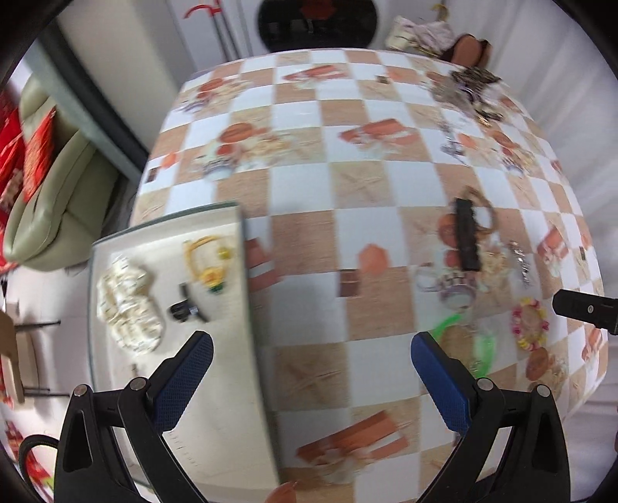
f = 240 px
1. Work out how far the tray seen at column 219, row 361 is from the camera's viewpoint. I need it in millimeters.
Approximately 195 mm.
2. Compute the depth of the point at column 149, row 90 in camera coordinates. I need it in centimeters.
The depth is 52.1 cm.
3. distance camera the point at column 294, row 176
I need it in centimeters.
Depth: 25.1 cm.
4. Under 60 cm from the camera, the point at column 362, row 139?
yes
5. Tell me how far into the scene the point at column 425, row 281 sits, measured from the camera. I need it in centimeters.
It's about 21.2 cm away.
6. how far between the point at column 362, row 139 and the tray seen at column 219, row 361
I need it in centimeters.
They're about 29.4 cm apart.
